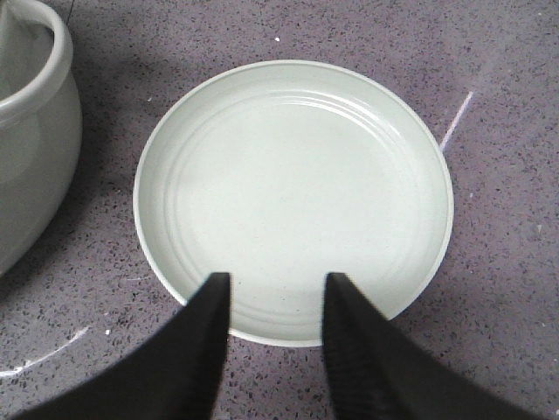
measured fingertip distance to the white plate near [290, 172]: 0.188 m
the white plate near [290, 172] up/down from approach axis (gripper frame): down by 0.021 m
